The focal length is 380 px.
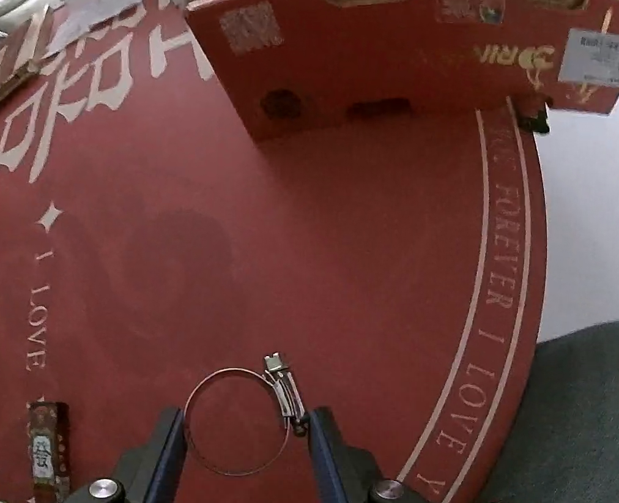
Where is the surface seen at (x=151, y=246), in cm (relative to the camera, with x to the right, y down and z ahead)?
(-8.6, -0.4, 19.4)

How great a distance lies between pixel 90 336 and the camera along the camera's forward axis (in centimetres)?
17.8

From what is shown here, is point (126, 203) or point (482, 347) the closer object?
point (482, 347)

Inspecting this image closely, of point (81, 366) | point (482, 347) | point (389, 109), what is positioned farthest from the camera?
point (389, 109)

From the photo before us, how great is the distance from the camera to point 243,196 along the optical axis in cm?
19.7

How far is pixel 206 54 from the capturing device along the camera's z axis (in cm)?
15.1

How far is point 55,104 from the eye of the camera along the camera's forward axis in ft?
0.963

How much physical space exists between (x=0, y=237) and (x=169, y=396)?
0.217 meters

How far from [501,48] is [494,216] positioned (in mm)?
88

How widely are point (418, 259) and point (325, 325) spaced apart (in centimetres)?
5.1

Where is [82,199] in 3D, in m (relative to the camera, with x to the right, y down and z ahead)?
(-0.151, -0.042, 0.223)

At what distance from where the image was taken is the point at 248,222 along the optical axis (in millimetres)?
189

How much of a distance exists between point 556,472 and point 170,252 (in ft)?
0.689

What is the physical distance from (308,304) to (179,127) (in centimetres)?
15.0

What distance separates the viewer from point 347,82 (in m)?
0.178

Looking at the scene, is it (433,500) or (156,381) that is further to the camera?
(156,381)

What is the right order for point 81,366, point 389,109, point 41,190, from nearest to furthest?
point 81,366 → point 389,109 → point 41,190

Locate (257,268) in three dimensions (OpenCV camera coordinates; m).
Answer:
(-0.025, 0.008, 0.177)

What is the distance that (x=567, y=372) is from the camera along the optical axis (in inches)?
5.01

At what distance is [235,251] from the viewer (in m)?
0.183

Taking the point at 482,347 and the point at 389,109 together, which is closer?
the point at 482,347

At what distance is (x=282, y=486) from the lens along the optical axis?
134mm

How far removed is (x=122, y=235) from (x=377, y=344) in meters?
0.154
